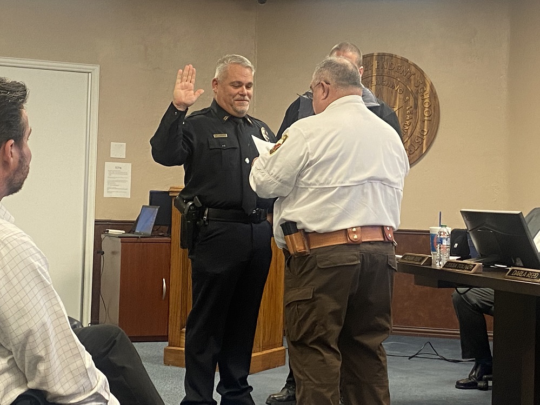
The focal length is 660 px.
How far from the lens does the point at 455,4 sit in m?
5.17

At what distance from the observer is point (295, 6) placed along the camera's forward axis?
5406 mm

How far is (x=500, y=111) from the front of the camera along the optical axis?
5113 mm

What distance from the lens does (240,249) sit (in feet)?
9.36

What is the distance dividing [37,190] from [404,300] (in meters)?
2.99

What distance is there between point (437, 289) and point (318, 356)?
3031mm

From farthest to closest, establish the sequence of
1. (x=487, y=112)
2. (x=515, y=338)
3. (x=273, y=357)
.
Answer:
1. (x=487, y=112)
2. (x=273, y=357)
3. (x=515, y=338)

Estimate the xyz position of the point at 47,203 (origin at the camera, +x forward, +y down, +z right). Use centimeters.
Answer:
(518, 1, -174)

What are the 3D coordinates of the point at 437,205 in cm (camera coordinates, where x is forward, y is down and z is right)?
(515, 3, 131)

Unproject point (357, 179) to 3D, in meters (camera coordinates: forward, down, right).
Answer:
(2.29, -0.08, 0.30)

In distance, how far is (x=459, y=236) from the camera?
3430 millimetres

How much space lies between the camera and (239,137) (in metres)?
3.00

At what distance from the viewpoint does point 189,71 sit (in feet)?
9.27

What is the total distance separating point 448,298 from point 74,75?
3.40 m

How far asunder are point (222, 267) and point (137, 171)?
2677 millimetres

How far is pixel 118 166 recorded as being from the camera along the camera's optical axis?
5281 mm

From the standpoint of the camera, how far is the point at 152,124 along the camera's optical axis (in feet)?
17.6

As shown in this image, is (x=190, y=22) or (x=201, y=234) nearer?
(x=201, y=234)

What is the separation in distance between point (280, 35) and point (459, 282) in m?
3.37

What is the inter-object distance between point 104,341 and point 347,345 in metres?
1.00

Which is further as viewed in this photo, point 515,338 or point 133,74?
point 133,74

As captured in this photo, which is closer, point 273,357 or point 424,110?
point 273,357

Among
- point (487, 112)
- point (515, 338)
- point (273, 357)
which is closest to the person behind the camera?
point (515, 338)
